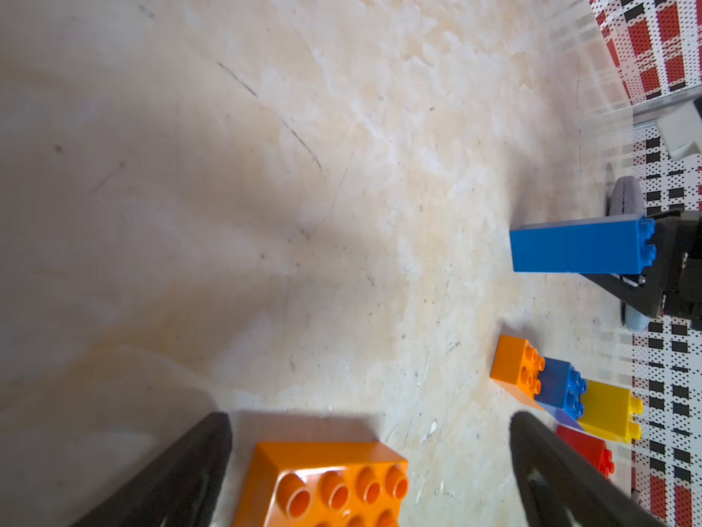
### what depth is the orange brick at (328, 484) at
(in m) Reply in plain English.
Approximately 0.100m.

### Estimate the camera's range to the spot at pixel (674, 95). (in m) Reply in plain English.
About 0.553m.

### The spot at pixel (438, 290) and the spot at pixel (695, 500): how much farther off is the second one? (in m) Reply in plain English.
About 0.336m.

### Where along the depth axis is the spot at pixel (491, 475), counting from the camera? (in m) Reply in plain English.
Close to 0.207m.

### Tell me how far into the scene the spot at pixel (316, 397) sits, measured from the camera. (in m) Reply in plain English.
Its depth is about 0.121m.

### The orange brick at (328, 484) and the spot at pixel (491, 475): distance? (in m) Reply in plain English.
0.168m or so.

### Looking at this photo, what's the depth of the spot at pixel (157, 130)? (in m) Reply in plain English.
0.090m from the camera.

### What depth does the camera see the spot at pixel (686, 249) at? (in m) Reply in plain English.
The camera is 0.191m from the spot at pixel (686, 249).

